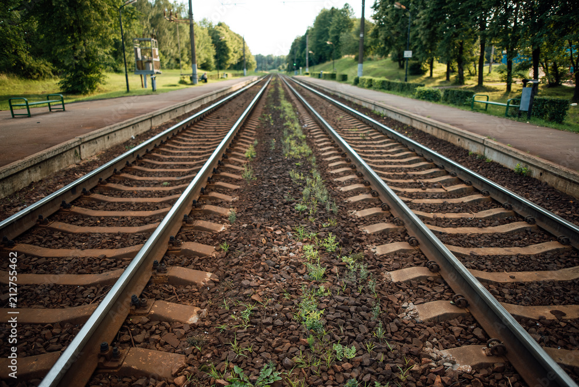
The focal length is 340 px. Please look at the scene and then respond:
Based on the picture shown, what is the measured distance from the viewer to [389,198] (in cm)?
511

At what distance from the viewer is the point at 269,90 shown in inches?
1219

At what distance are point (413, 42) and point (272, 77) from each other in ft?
111

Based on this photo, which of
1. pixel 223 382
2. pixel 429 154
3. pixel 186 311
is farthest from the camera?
pixel 429 154

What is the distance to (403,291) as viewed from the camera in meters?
3.28

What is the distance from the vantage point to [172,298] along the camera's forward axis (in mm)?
3084

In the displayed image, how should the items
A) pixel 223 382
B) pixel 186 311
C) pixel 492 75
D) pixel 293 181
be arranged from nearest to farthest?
pixel 223 382 → pixel 186 311 → pixel 293 181 → pixel 492 75

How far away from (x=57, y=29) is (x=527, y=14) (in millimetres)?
29098

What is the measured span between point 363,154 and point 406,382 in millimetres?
6230

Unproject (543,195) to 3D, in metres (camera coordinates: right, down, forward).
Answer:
(4.27, 0.03, 5.71)

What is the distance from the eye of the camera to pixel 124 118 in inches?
431

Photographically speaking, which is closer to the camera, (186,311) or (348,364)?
(348,364)

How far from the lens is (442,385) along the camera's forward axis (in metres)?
2.30

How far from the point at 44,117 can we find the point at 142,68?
16.9 meters

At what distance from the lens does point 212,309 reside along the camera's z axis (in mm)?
3012

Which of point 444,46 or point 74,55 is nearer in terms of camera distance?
point 74,55

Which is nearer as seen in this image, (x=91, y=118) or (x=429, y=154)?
(x=429, y=154)

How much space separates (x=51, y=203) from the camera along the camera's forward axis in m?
4.62

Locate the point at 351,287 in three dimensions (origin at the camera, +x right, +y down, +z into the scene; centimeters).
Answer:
(61, 92, 330)

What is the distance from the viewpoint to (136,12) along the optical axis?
94.5ft

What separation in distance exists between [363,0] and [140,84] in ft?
78.5

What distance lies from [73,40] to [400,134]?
21.8m

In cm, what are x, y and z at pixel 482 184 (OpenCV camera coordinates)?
(327, -15, 575)
